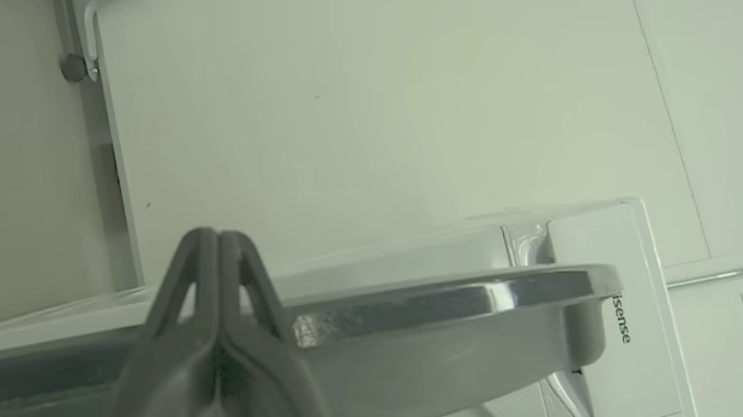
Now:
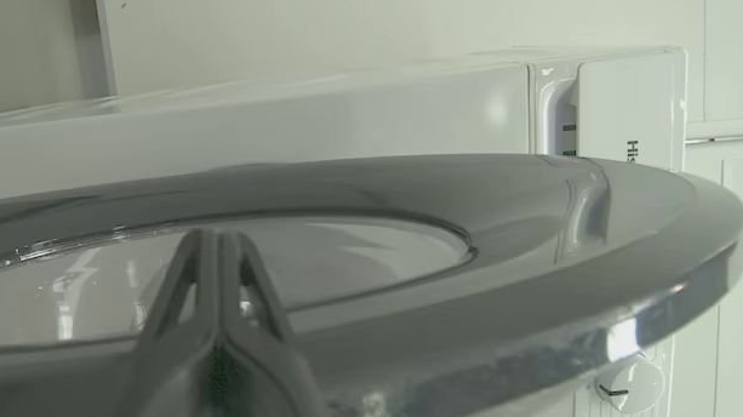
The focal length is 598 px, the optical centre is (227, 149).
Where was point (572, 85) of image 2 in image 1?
[545, 240]
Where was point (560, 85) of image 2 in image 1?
[534, 241]
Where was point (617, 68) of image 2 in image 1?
[581, 221]
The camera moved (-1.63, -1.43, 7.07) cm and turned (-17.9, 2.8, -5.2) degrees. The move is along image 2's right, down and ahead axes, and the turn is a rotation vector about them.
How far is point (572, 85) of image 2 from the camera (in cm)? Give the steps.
In image 1: (545, 240)
Lens distortion: small
With the camera's turn undone = (545, 240) rotated by (17.9, -2.8, 5.2) degrees = (506, 78)
Parallax in x = 506 − 572 = -66 px
Pixels from centre = 506 − 227 = 279 px
Depth = (focal length × move right − pixels from centre × move ahead) ÷ parallax = (598 × (-1.63) − 279 × 7.07) ÷ (-66) = (-974.74 − 1972.53) ÷ (-66) = -2947.27 ÷ (-66) = 44.7 cm
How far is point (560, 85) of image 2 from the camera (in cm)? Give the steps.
In image 1: (534, 241)
Lens distortion: small
With the camera's turn undone = (534, 241) rotated by (17.9, -2.8, 5.2) degrees = (495, 78)
Parallax in x = 495 − 560 = -65 px
Pixels from centre = 495 − 227 = 268 px
Depth = (focal length × move right − pixels from centre × move ahead) ÷ parallax = (598 × (-1.63) − 268 × 7.07) ÷ (-65) = (-974.74 − 1894.76) ÷ (-65) = -2869.5 ÷ (-65) = 44.1 cm
